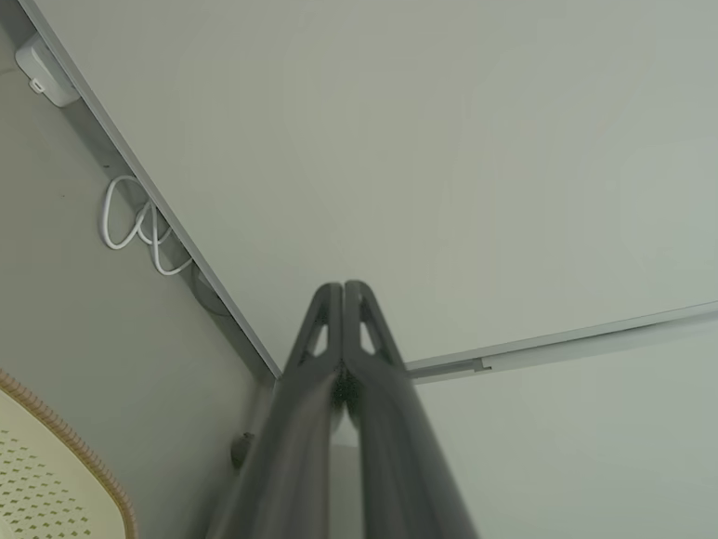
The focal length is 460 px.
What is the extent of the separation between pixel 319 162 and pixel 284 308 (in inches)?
12.48

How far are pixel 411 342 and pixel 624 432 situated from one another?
0.53m

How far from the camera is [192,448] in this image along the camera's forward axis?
2.585ft

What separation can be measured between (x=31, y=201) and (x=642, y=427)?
3.959 feet

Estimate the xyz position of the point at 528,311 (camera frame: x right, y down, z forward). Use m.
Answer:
(0.316, 0.078, 0.839)

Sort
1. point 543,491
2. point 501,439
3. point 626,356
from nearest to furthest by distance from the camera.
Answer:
point 626,356, point 501,439, point 543,491

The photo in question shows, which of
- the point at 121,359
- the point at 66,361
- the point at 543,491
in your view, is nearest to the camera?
the point at 66,361

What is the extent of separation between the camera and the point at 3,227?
0.56 metres

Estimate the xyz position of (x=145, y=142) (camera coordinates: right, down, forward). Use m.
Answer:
(-0.331, -0.197, 0.695)

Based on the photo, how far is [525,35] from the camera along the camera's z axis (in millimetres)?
569

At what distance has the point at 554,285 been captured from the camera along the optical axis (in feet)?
2.63

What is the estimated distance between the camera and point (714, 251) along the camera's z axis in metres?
0.73

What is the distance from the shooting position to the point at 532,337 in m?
0.88

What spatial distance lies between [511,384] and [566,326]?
173 millimetres

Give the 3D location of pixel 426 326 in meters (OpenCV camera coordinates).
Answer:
(0.133, 0.111, 0.881)

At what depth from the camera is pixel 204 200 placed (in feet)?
2.45

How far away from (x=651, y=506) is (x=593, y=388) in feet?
1.61

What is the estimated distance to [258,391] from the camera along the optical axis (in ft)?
3.36

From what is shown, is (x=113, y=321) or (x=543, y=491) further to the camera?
(x=543, y=491)

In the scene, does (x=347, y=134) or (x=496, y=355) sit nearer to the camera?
(x=347, y=134)

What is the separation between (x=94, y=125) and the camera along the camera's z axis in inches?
29.53

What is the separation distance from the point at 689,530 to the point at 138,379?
1424mm

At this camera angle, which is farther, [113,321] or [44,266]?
[113,321]
